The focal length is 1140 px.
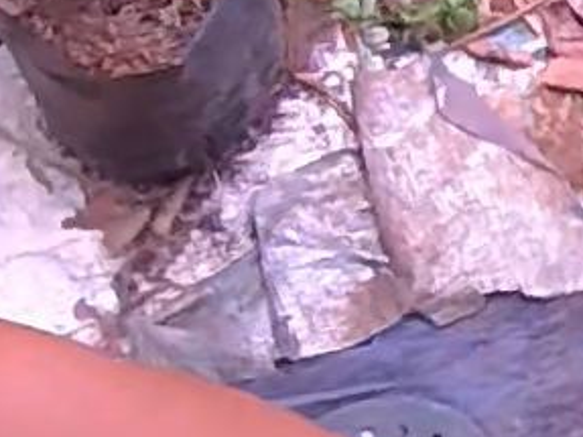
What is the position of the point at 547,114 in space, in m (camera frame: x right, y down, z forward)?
(0.200, -0.081, 0.876)

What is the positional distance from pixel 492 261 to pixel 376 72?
0.173 m

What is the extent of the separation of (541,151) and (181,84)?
11.64 inches

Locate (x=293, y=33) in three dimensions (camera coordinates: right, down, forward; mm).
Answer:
(2, -143, 874)

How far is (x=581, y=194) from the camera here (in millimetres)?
849

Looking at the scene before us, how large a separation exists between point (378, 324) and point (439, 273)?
57 millimetres

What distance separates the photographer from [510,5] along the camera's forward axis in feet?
2.963

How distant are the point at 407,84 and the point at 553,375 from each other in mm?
239

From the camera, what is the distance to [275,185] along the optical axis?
85.8cm

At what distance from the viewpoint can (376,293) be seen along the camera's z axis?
31.91 inches

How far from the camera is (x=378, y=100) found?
2.782 ft

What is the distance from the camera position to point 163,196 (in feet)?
2.894

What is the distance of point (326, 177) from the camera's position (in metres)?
0.847

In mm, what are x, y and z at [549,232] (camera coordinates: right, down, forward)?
(188, 10, 821)

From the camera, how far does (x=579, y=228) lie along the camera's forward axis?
0.826 meters

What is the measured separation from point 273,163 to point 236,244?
0.068 m

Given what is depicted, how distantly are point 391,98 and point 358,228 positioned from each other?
0.329 feet

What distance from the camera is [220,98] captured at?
807mm
